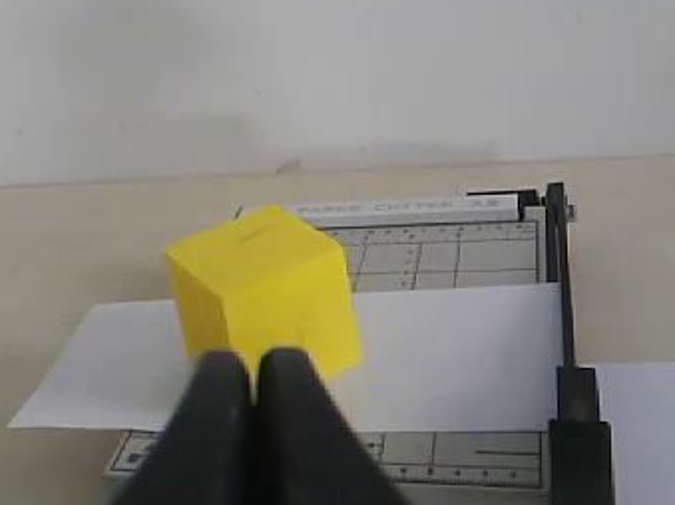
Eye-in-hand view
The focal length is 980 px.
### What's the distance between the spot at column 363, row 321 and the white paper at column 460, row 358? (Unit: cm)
About 5.7 centimetres.

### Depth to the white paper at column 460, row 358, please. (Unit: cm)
About 45.3 centimetres.

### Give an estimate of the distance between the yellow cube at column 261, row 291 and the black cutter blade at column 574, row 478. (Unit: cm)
About 14.2 centimetres.

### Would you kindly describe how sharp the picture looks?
The picture is rather soft, and the gripper fingers in the foreground are blurry.

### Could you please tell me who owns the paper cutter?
Can't tell from the photo.

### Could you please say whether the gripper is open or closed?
It looks closed.

